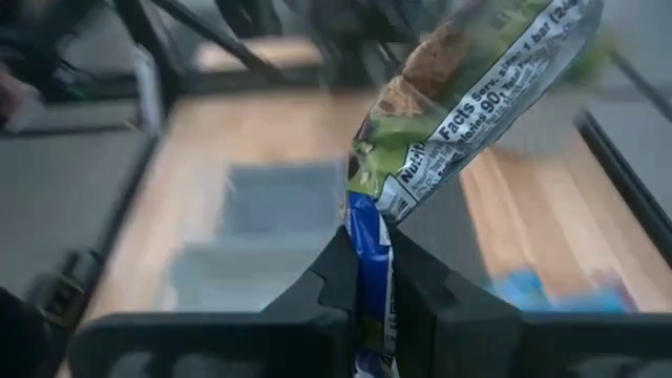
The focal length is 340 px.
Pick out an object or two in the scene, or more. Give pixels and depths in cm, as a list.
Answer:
- granola bar [474, 100]: 8.5 cm

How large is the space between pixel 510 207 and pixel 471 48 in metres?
0.44

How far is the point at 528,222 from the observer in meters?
0.45

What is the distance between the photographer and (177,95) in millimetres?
668

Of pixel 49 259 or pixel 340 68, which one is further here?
pixel 340 68

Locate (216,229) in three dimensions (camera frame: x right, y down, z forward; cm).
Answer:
(-16.7, 6.0, 47.5)

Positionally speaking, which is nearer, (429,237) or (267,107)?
(429,237)

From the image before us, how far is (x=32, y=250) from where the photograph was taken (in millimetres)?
473

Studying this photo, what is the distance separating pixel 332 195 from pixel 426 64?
0.41m

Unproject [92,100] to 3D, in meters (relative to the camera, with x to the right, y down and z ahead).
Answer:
(-0.501, -0.178, 0.690)

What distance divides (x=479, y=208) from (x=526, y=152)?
118 millimetres

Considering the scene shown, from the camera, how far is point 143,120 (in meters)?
0.64

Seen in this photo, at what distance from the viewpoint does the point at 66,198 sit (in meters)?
0.53

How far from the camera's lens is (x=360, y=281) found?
0.258 ft

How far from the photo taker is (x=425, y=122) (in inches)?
3.45

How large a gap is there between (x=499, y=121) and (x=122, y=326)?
8.8cm

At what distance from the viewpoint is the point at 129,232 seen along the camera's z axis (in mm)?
484

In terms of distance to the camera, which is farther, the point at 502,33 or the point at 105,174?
the point at 105,174
